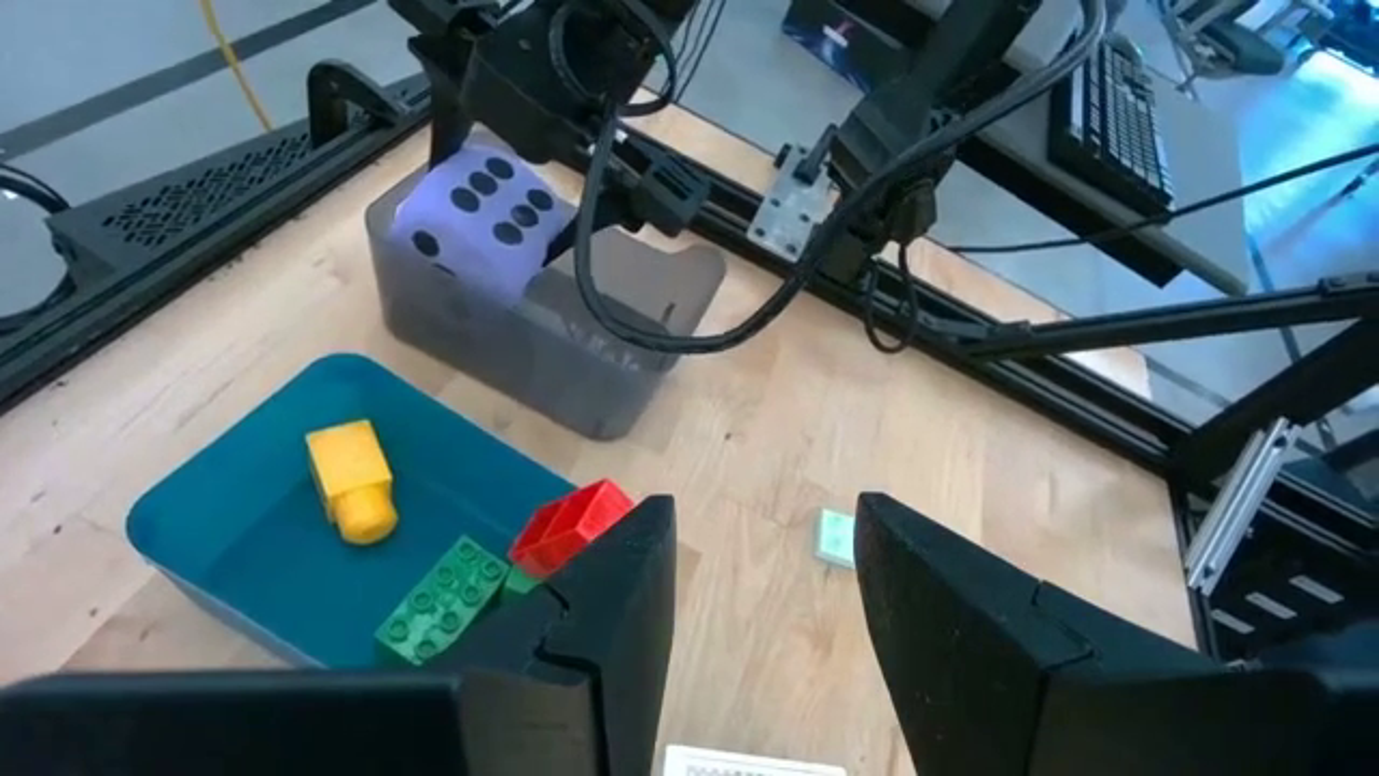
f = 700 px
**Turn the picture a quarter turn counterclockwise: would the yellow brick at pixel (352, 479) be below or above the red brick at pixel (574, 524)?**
Below.

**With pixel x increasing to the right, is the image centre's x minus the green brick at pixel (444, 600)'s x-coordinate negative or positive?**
Positive.

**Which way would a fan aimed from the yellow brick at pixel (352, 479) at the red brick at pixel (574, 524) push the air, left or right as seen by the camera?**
Right.

